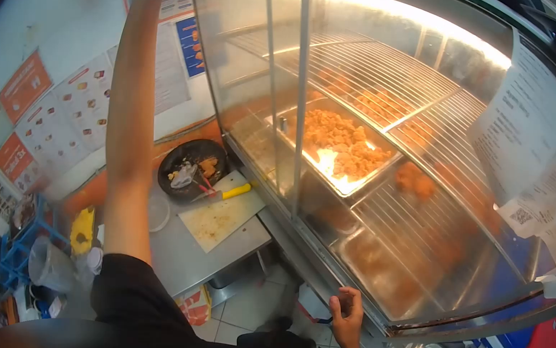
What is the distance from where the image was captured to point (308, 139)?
1.960 feet

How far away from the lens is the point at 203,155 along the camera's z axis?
1.107m

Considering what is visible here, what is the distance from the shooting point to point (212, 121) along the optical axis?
1188 millimetres

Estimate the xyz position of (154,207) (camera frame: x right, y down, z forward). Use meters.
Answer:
(-0.581, 0.147, 0.907)

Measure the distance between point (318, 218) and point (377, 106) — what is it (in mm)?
447

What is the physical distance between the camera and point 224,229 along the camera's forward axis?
857 millimetres

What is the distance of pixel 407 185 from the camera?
49.8 cm

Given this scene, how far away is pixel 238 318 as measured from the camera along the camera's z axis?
1.306 meters

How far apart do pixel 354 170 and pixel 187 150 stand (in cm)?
92.8

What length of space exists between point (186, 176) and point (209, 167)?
120 millimetres

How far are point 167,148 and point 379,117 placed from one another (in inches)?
42.10

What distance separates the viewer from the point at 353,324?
13.57 inches

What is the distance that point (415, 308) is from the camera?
420 millimetres

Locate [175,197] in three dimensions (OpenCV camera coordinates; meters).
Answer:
(-0.479, 0.102, 0.950)

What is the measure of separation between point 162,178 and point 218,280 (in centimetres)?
80.0

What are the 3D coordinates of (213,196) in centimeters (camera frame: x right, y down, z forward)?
(-28.2, 9.6, 94.0)

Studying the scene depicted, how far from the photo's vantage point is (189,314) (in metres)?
1.176

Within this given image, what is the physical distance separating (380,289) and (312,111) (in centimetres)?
57.3
